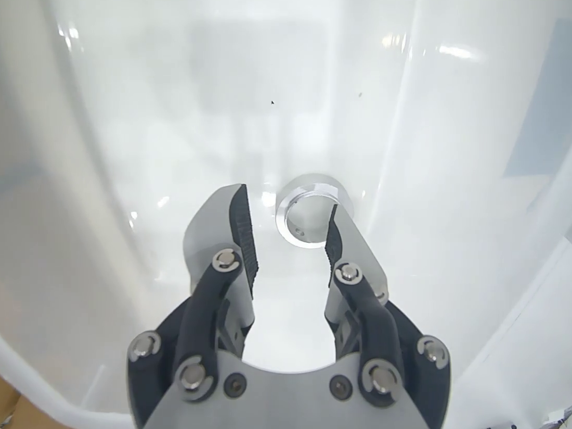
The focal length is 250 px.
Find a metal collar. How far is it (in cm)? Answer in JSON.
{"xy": [311, 185], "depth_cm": 14.8}
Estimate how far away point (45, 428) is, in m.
0.262
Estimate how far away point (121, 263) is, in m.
0.184
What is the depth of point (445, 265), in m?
0.205
